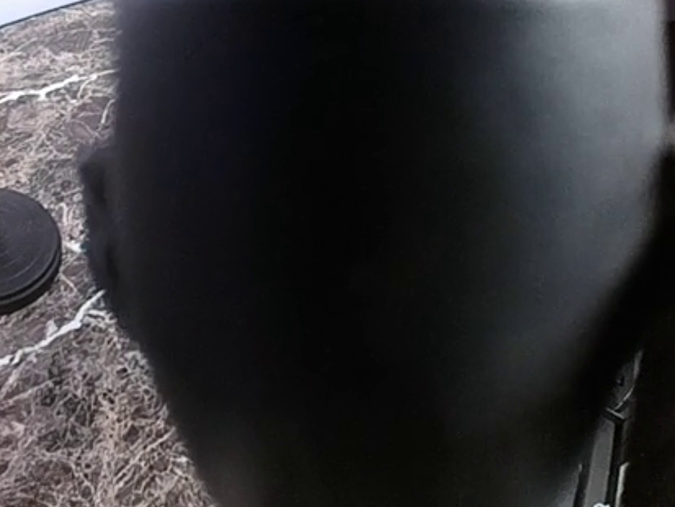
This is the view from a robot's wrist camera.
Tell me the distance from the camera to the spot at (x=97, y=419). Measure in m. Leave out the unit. 0.310
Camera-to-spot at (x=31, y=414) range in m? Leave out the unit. 0.294
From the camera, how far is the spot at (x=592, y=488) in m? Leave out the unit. 0.385
